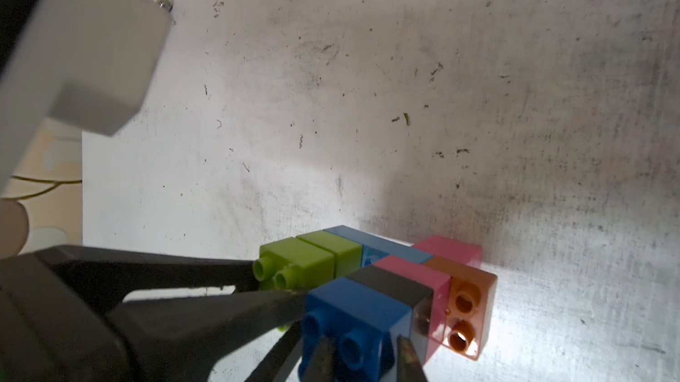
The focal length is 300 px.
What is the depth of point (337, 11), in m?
0.236
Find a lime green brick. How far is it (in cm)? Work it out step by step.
Location: (291, 266)
Opposite edges: (253, 264), (334, 262)
Size in pixels = sqrt((334 - 253)**2 + (264 - 262)**2) = 81 px
Actual size ~ 4.2 cm
Depth = focal length * actual size / size in pixels = 300 * 4.2 / 81 = 15.6 cm
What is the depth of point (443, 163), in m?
0.196
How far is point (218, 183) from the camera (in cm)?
31.4
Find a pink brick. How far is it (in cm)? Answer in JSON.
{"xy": [415, 272], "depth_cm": 13.4}
